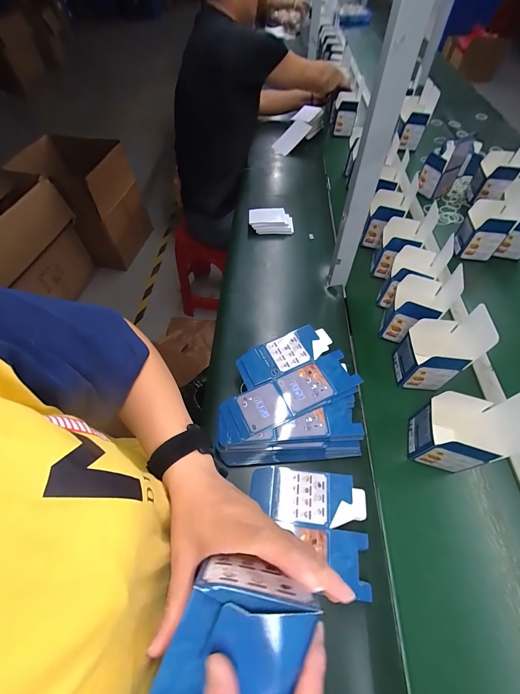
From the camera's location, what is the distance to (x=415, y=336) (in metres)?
0.591

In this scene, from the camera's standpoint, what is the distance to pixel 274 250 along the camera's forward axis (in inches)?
32.45

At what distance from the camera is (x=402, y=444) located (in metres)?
0.553

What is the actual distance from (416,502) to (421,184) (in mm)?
895

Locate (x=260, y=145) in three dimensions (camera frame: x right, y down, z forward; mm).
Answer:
(2, -714, 1047)

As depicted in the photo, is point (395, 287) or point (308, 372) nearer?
point (308, 372)

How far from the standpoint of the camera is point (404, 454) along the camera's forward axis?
1.795ft

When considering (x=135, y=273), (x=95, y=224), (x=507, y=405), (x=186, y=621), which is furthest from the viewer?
(x=135, y=273)

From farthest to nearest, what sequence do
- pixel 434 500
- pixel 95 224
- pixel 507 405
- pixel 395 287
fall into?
1. pixel 95 224
2. pixel 395 287
3. pixel 434 500
4. pixel 507 405

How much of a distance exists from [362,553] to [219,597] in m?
0.362

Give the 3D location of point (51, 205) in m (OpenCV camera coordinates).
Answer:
(-0.960, -0.648, 1.354)

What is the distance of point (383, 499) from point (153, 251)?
177.0 centimetres

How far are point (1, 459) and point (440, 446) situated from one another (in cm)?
50.6

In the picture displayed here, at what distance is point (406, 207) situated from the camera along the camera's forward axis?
711 millimetres

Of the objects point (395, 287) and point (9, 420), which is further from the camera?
point (395, 287)

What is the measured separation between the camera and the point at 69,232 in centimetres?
152.8

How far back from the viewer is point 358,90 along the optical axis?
1.017 m

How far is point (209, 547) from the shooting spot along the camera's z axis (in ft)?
0.703

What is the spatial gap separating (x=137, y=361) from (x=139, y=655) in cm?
22.4

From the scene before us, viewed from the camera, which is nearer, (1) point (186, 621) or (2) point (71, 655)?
(2) point (71, 655)

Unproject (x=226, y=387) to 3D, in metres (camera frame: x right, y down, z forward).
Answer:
(-0.069, 0.084, 0.604)

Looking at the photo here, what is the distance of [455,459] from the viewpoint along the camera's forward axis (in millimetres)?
475

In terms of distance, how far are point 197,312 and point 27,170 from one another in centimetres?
97.6
